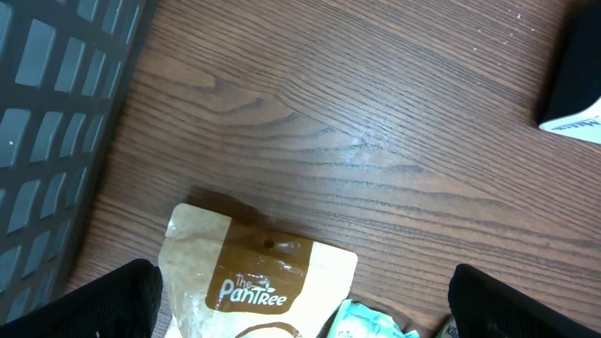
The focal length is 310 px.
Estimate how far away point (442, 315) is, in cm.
27.6
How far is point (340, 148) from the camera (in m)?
0.254
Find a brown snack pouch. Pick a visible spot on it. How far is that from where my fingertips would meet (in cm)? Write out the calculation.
Where the fingertips would meet: at (298, 277), depth ≈ 9.5 cm
Brown snack pouch: at (257, 281), depth ≈ 22.7 cm
Forward = object depth − fingertip depth = 22.7 − 9.5 = 13.2 cm
Right of the fingertips ≈ -3.2 cm
Down from the fingertips ≈ 5.0 cm
Total distance = √(forward² + right² + down²) = √(13.2² + (-3.2)² + 5.0²) = 14.5 cm
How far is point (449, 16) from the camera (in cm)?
24.9
